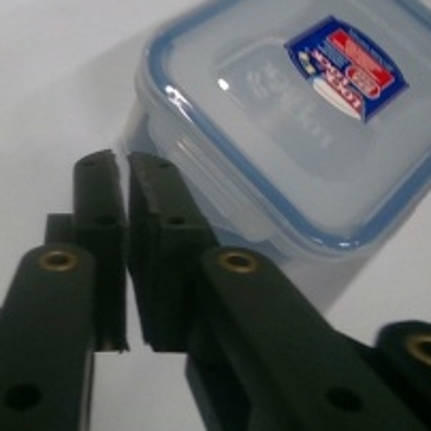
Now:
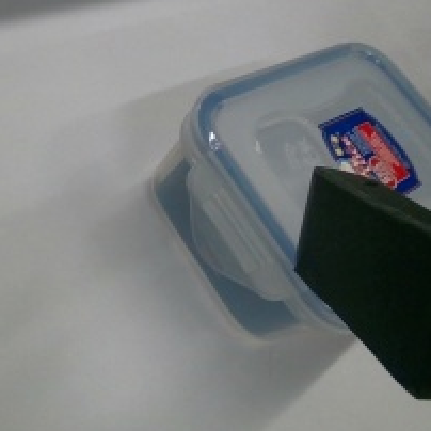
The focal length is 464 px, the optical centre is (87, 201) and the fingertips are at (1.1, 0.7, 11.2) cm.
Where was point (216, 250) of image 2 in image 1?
[196, 198]
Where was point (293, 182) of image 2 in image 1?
[262, 113]
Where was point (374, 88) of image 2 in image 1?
out of view
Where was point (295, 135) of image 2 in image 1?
[260, 61]
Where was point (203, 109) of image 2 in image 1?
[152, 54]
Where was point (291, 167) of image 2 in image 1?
[257, 97]
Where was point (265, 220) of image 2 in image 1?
[235, 160]
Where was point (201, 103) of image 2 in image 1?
[149, 48]
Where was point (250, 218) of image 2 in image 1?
[219, 160]
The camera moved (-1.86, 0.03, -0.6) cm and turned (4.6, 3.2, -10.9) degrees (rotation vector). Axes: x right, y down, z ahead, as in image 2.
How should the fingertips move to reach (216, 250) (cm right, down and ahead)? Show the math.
In image 1: (196, 198)
Lens distortion: small
Corrected for the turn = (196, 198) rotated by (-4.6, -3.2, 10.9) degrees = (165, 253)
Parallax in x = 165 - 216 = -51 px
Pixels from centre = 165 - 87 = 78 px
Depth = (focal length · move right - pixels from centre · move ahead) / parallax = (464 · (-1.86) - 78 · (-0.6)) / (-51) = (-863.04 - (-46.8)) / (-51) = -816.24 / (-51) = 16.0 cm
Right of the camera = (x - centre x) · depth / focal length = (216 - 87) · 16.0 / 464 = 4.4 cm
Down from the camera = (y - centre y) · depth / focal length = (250 - 201) · 16.0 / 464 = 1.7 cm
From the fingertips = (right, down, depth) - fingertips = (4.4, 1.7, 16.0) - (1.1, 0.7, 11.2) = (3.3, 1.0, 4.8) cm
Between the fingers? no
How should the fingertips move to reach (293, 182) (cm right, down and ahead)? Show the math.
In image 1: (262, 113)
Lens distortion: small
Corrected for the turn = (262, 113) rotated by (-4.6, -3.2, 10.9) degrees = (241, 183)
Parallax in x = 241 - 293 = -52 px
Pixels from centre = 241 - 87 = 154 px
Depth = (focal length · move right - pixels from centre · move ahead) / parallax = (464 · (-1.86) - 154 · (-0.6)) / (-52) = (-863.04 - (-92.4)) / (-52) = -770.64 / (-52) = 14.8 cm
Right of the camera = (x - centre x) · depth / focal length = (293 - 87) · 14.8 / 464 = 6.6 cm
Down from the camera = (y - centre y) · depth / focal length = (182 - 201) · 14.8 / 464 = -0.6 cm
From the fingertips = (right, down, depth) - fingertips = (6.6, -0.6, 14.8) - (1.1, 0.7, 11.2) = (5.5, -1.3, 3.6) cm
Between the fingers? no
